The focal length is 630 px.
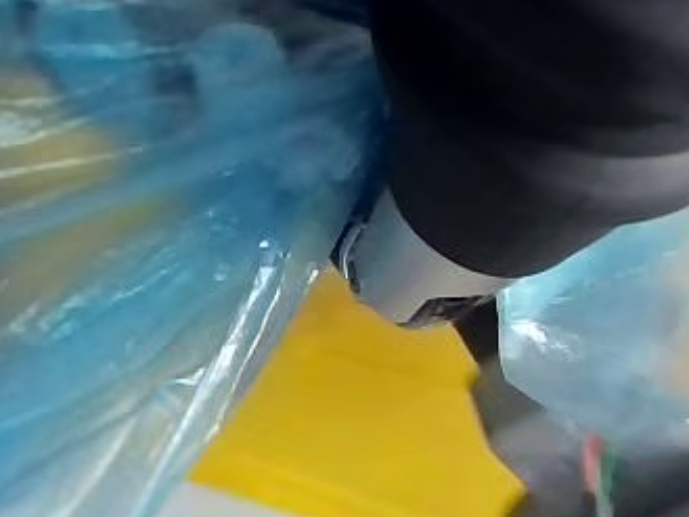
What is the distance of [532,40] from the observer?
0.205ft

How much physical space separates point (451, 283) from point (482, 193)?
0.023 metres

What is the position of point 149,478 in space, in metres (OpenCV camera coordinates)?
(-0.042, 0.047, 0.146)

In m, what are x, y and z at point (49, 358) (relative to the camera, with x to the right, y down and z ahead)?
(-0.052, 0.017, 0.119)

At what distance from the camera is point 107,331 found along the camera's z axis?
123mm

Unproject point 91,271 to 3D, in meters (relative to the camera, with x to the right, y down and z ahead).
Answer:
(-0.045, 0.002, 0.117)

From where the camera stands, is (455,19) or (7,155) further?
(7,155)

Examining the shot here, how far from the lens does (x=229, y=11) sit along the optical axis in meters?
0.105

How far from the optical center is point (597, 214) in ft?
0.261

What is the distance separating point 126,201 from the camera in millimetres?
114

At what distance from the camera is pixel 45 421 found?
124 millimetres

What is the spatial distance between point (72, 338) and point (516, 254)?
8.1cm

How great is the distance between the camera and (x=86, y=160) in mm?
108

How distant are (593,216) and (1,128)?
9.0 centimetres

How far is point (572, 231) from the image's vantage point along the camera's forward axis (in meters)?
0.083

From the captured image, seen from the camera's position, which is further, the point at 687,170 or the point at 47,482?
the point at 47,482

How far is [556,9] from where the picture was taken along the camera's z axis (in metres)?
0.059

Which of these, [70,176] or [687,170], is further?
[70,176]

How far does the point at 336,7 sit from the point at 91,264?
6.3 cm

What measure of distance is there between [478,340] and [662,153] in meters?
0.093

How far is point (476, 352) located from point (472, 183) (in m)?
0.087
